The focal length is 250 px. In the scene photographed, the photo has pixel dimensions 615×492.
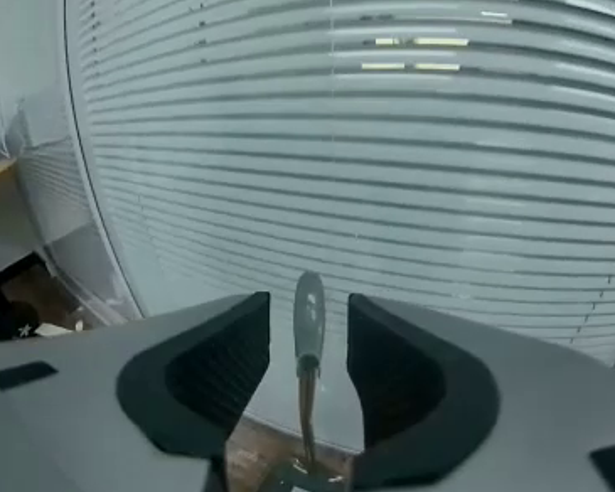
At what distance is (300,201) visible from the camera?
270 millimetres

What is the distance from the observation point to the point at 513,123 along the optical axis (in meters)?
0.155

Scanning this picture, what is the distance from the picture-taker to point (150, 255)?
0.468 metres

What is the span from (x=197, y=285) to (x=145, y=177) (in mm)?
205

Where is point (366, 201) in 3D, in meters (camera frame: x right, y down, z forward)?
(0.058, -0.042, 0.242)

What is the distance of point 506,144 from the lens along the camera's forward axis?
16.6cm

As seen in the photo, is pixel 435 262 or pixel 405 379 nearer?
pixel 405 379

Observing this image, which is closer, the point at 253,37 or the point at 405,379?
the point at 405,379

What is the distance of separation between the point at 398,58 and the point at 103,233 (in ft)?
2.208

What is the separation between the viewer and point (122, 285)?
0.603 meters

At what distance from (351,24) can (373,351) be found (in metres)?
0.224

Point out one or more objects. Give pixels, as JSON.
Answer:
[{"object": "handle", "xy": [305, 331]}]

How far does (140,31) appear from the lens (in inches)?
8.50

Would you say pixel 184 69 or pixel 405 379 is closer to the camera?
pixel 405 379

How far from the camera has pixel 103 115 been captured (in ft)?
1.063

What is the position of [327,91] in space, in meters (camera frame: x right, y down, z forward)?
(0.018, -0.133, 0.194)

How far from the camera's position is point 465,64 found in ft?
0.469

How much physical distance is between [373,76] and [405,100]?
0.110 feet
